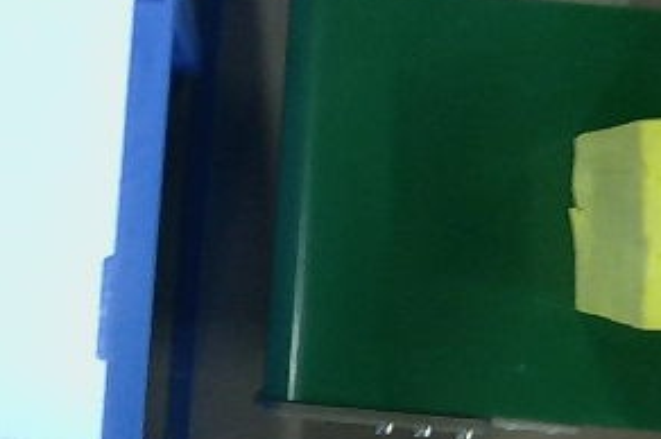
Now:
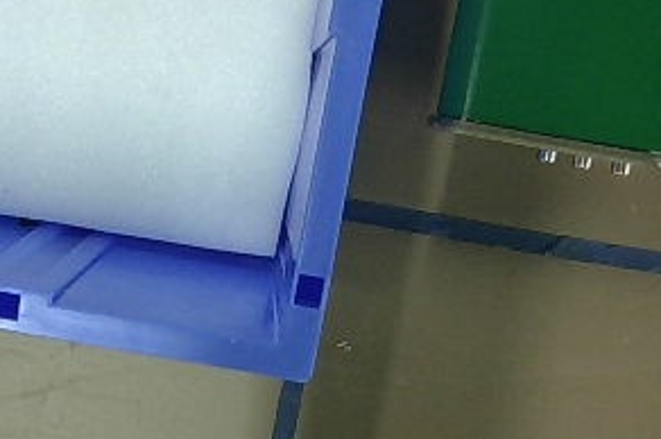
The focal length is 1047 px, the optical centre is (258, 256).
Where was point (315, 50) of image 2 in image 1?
hidden
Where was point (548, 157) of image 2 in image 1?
[384, 430]
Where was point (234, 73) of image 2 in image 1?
[55, 358]
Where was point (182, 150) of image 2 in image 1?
out of view
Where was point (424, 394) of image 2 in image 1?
out of view
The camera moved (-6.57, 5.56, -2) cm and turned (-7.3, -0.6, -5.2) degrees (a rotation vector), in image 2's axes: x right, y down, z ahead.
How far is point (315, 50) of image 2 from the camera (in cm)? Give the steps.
Same point in image 1: hidden, so can't triangulate
Depth ≈ 42.2 cm
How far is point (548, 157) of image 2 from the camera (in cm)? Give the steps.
Same point in image 1: (384, 430)
Lens distortion: small
With the camera's turn undone = (384, 430) rotated by (7.3, 0.6, 5.2) degrees = (383, 306)
Parallax in x = 383 - 548 = -165 px
Pixels from centre = 383 - 258 = 125 px
Depth = (focal length * move right - pixels from centre * move ahead) / parallax = (1047 * (-6.57) - 125 * (-2)) / (-165) = (-6878.79 - (-250)) / (-165) = -6628.79 / (-165) = 40.2 cm
